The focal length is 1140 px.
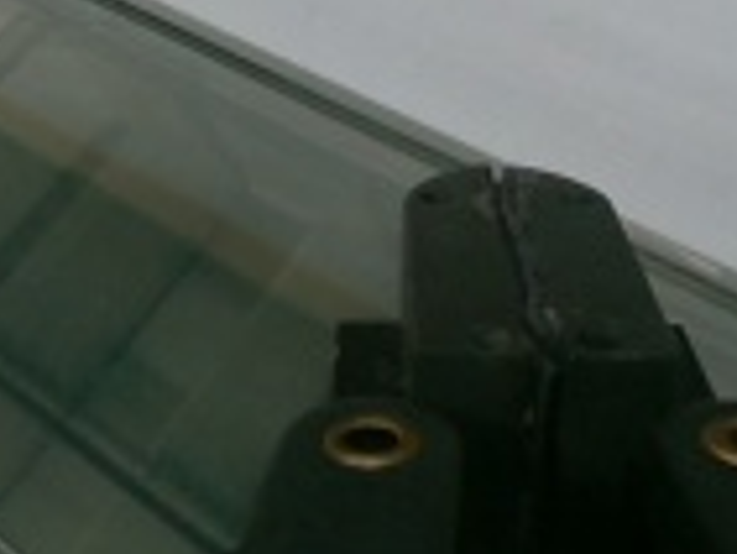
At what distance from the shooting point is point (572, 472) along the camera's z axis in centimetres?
7.7

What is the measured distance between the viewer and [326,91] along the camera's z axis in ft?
0.881

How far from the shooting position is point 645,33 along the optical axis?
0.256 m

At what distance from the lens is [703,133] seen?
241 mm

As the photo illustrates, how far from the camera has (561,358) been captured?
0.250 feet

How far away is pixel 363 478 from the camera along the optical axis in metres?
0.065

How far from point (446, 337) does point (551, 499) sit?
1.3cm

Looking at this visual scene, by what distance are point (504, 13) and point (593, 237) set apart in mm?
188

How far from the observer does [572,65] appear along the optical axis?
0.845 ft

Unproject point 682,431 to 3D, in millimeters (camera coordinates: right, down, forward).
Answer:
(19, 9, 70)

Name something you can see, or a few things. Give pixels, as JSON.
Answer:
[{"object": "lid", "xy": [81, 195]}]

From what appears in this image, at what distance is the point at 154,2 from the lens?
0.301 meters

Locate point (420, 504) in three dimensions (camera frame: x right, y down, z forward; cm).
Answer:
(0.3, 1.2, 6.4)
